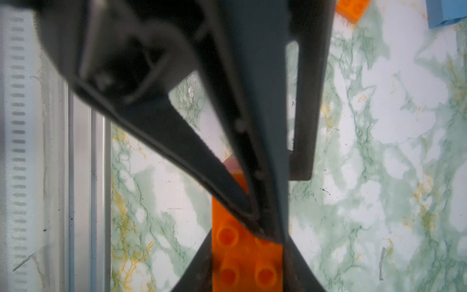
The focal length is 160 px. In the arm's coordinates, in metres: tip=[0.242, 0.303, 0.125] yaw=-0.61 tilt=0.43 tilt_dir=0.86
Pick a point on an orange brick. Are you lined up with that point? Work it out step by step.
Orange brick: pixel (355, 10)
Where the gripper would land: (251, 237)
Gap right in the image ≈ 0.128 m
Gap up in the image ≈ 0.192 m
Image right, in the arm's axes = (cos(yaw), sin(yaw)) = (cos(-0.61), sin(-0.61)) = (0.820, -0.573)
Image up, in the arm's axes = (-sin(yaw), cos(yaw)) = (0.573, 0.820)
Move = gap right × image right + gap up × image up = 0.128 × (0.820, -0.573) + 0.192 × (0.573, 0.820) = (0.215, 0.084) m
Goal = tip + move = (0.242, 0.303) + (0.215, 0.084) = (0.457, 0.387) m
Length of the move = √(0.215² + 0.084²) = 0.231 m
Lined up (within 0.02 m)? 0.231 ≥ 0.02, so no
